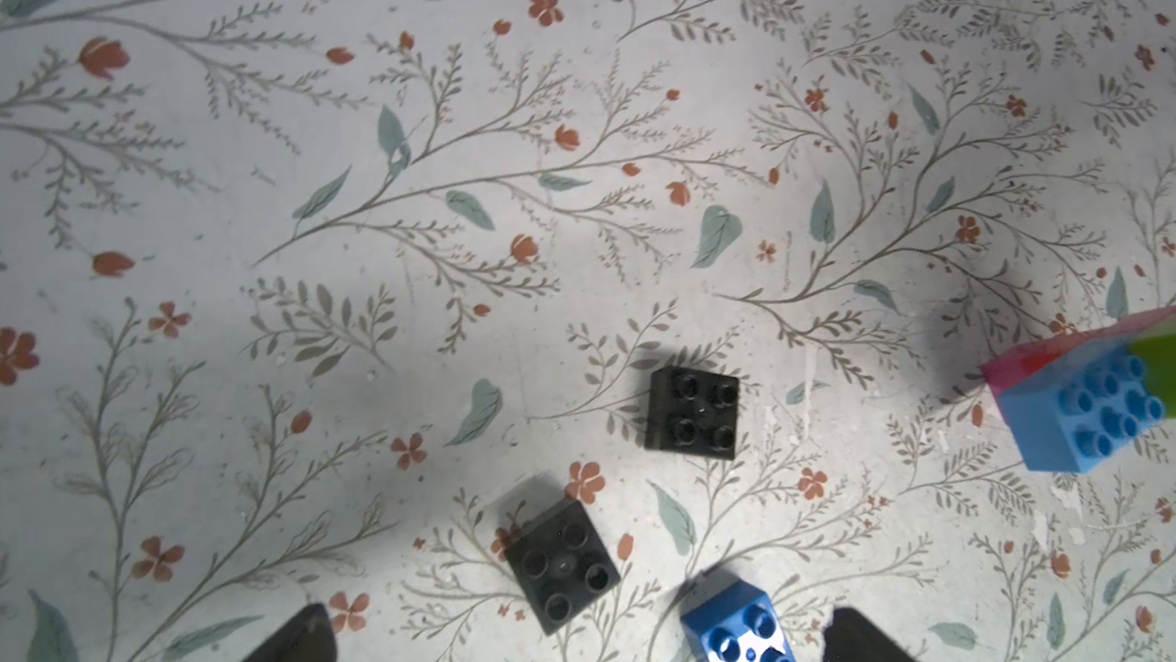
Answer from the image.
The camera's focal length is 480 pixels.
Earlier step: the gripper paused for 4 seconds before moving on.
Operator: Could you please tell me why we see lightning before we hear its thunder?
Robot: Light travels through air much faster than sound does.
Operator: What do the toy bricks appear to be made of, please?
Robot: They appear to be made of hard, slightly shiny plastic.
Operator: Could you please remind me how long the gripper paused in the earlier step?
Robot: 4 seconds
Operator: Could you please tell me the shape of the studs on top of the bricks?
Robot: Round, like short cylinders
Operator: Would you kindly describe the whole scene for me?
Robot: Several studded toy bricks sit on a pale surface patterned with leafy stems, reddish flowers and grey-green leaves. Some lie separately near the middle and bottom, while a colourful group is partly visible at the right edge. Dark, blurry tips, probably the gripper's, show along the bottom edge.
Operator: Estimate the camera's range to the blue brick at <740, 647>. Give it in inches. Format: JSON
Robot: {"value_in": 6.8}
